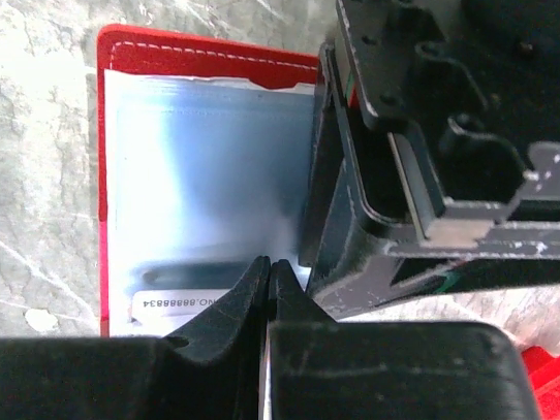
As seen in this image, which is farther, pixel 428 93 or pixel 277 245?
pixel 277 245

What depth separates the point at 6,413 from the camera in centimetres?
3.1

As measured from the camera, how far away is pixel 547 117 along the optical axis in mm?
58

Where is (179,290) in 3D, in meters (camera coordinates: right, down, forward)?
(-0.036, 0.029, 0.144)

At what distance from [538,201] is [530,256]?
0.036ft

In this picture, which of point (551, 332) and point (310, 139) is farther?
point (551, 332)

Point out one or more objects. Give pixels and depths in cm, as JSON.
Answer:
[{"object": "open card holder", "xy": [208, 68], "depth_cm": 11.5}, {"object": "white card", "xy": [172, 301], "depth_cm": 14.5}]

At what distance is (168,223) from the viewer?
13.3 cm

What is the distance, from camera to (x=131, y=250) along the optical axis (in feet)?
0.440

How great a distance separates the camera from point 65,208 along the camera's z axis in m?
0.127

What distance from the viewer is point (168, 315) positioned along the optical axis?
0.480 ft

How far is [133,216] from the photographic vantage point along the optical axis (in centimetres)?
12.8

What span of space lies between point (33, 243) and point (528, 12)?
0.141m

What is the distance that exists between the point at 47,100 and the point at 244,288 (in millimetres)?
74

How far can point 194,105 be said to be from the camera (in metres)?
0.118

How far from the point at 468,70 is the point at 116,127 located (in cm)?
9.1

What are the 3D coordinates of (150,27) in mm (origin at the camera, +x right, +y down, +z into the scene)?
(-35, -49, 109)

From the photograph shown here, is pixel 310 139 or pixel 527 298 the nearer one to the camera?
pixel 310 139
